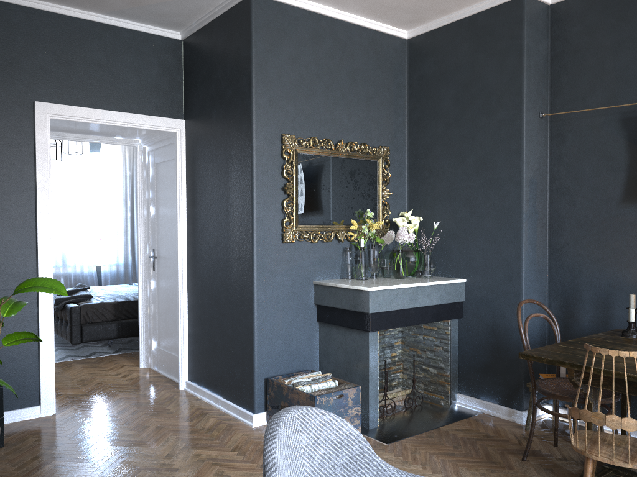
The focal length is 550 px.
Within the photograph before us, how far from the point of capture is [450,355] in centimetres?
422

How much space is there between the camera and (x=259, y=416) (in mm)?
3808

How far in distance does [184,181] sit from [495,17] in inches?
107

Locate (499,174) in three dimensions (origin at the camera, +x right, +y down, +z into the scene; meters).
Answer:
(1.30, -0.52, 3.94)

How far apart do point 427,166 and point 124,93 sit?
8.15 feet

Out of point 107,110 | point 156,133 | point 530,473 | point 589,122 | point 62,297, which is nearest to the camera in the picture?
point 530,473

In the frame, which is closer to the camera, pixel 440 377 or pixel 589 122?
pixel 589 122

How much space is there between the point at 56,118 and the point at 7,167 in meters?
0.49

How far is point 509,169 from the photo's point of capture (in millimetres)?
3883

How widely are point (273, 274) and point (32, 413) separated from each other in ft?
6.62

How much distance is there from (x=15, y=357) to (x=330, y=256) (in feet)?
7.77

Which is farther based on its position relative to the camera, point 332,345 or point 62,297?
point 62,297

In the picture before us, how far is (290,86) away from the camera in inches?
155

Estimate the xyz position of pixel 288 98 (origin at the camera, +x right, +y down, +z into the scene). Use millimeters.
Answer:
(-210, -1060, 3920)

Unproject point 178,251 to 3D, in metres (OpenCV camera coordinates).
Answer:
(-1.18, 0.04, 4.63)

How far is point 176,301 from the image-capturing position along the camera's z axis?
4912 millimetres

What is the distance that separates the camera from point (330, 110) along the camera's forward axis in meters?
4.15

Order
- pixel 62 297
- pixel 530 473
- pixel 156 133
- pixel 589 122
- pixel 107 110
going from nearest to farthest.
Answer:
pixel 530 473 → pixel 589 122 → pixel 107 110 → pixel 156 133 → pixel 62 297

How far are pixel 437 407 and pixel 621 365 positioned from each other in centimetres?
185

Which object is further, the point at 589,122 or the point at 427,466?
the point at 589,122

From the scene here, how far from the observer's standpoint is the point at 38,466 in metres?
3.16

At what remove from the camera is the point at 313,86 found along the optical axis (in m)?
4.05

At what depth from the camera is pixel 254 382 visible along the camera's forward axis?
3807 millimetres
